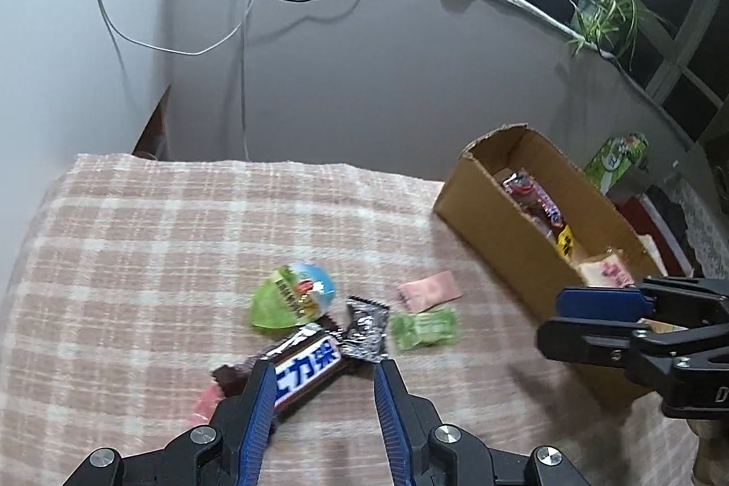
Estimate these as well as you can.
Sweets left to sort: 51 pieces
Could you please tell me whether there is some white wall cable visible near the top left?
Yes, there is.
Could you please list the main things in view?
There are several wrapped sweets, an open box holding more packets, a checked cloth, some cables, a green plant and parts of robot grippers.
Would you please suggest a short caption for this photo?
Robot gripper reaching towards wrapped sweets
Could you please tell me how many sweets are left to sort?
There are 51 pieces left to sort.
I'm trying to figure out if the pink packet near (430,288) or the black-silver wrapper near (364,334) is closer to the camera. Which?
The black-silver wrapper
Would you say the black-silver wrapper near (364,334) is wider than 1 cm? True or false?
True
